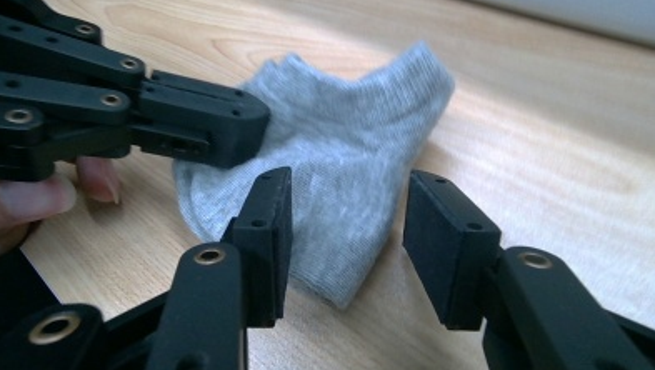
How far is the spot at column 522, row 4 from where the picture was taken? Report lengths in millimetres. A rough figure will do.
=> About 151mm.
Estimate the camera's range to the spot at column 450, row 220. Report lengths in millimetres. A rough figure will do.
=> About 71mm.
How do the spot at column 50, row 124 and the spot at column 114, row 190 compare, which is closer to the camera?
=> The spot at column 50, row 124.
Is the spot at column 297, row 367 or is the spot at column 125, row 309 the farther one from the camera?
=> The spot at column 125, row 309.
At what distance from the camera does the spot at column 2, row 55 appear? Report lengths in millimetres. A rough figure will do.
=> About 109mm.
